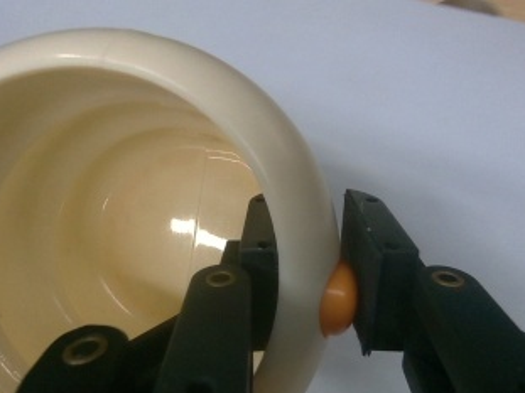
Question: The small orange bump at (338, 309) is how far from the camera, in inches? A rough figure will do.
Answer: Around 3 in.

